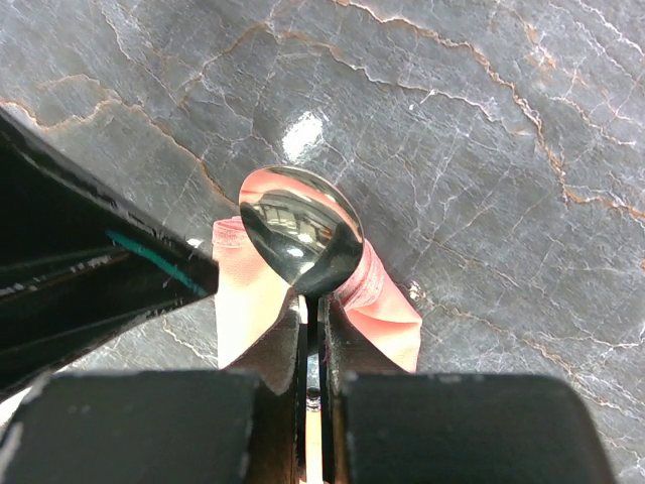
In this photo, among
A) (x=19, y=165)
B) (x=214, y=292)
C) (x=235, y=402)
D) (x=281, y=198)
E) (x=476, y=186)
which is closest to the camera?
(x=235, y=402)

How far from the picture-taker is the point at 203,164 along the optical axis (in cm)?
16.9

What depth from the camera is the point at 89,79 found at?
6.69 inches

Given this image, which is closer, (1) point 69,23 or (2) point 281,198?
(2) point 281,198

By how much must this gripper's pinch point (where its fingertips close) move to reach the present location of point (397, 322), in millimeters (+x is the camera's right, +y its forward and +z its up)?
(32, 7, -11)

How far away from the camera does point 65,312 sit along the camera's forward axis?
0.095 m

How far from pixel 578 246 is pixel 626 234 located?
0.018 metres

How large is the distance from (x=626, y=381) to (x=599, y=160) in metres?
0.091

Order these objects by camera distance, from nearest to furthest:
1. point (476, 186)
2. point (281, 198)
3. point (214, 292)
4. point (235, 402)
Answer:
point (235, 402), point (281, 198), point (214, 292), point (476, 186)

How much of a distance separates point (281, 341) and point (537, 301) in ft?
0.389

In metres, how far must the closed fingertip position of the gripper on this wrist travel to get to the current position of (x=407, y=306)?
0.038

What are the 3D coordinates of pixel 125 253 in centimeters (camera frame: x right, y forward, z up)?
(-5.2, 10.4, -0.3)

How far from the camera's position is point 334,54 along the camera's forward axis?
0.511ft

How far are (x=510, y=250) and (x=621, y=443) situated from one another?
0.315 ft

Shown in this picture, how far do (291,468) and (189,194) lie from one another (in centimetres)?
13.3

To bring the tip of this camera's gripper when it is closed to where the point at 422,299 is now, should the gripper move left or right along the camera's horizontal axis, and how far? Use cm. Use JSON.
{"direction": "right", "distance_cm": 4.5}

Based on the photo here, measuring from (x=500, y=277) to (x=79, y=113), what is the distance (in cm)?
19.5

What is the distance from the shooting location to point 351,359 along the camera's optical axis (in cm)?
8.3

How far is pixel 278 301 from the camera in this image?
15.8 cm

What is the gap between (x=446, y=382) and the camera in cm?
3.4

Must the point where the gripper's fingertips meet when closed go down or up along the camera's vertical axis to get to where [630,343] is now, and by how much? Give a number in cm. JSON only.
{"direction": "down", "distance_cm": 2.0}

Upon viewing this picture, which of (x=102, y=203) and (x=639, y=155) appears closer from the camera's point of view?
(x=102, y=203)

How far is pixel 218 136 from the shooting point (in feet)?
0.547

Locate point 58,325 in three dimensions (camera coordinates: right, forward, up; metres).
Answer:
(-0.064, 0.095, -0.020)

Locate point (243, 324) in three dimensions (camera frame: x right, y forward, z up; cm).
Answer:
(-3.2, 16.2, -3.3)

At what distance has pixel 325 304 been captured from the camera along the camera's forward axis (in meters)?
0.125

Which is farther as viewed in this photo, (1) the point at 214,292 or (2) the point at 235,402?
(1) the point at 214,292
